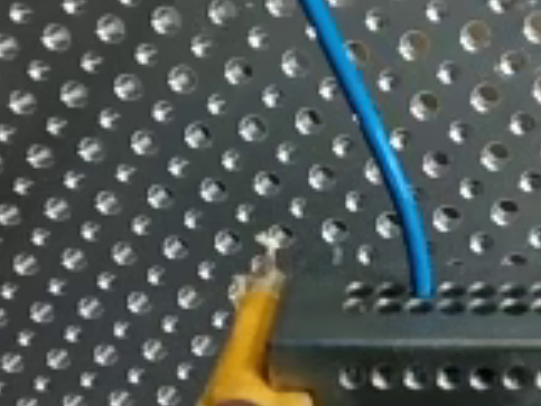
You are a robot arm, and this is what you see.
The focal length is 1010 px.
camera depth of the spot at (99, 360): 40.3 centimeters
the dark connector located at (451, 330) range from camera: 11.2 centimeters
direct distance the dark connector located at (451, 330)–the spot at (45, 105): 27.7 centimeters
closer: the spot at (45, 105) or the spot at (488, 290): The spot at (488, 290)
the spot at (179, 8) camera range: 33.6 centimeters
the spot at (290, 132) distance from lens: 34.1 centimeters
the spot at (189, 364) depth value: 39.1 centimeters
